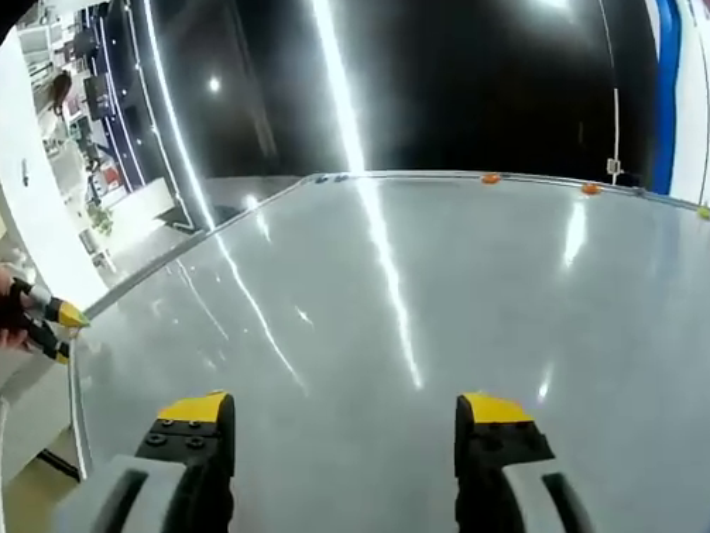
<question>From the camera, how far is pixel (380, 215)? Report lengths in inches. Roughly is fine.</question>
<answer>15 in</answer>
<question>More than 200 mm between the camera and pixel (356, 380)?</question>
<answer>no</answer>
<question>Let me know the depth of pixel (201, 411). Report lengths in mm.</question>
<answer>83 mm</answer>
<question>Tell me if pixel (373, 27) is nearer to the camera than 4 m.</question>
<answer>yes</answer>
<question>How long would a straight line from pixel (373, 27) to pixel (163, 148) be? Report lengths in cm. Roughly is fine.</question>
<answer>439 cm</answer>
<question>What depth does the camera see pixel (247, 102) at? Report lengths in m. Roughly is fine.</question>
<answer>2.59 m</answer>
